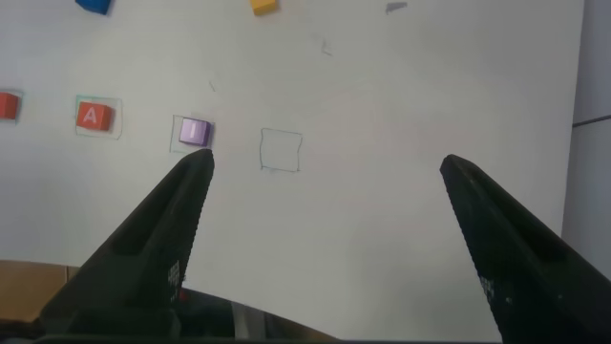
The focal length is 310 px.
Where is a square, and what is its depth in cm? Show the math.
Position in the image: (281, 142)
Edge pixels: (278, 169), (282, 131)
Size in pixels = √((282 - 278)² + (169 - 131)²) = 38 px
Real size ≈ 4.7 cm
Depth = focal length · real size / size in pixels = 310 · 4.7 / 38 = 38.3 cm
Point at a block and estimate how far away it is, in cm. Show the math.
Position in the image: (94, 113)
Edge pixels: (92, 129), (96, 103)
Size in pixels = √((96 - 92)² + (129 - 103)²) = 26 px
Real size ≈ 3.2 cm
Depth = focal length · real size / size in pixels = 310 · 3.2 / 26 = 38.2 cm
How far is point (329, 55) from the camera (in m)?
0.386
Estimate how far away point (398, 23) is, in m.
0.388
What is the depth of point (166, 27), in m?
0.384
